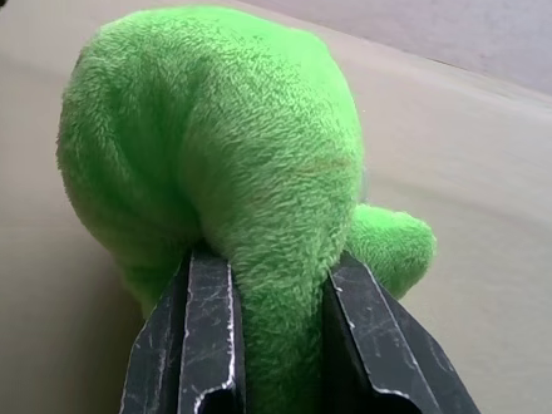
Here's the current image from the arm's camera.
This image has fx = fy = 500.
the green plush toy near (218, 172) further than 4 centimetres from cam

yes

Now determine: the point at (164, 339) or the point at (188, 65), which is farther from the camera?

the point at (188, 65)

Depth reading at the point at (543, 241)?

16.9 centimetres

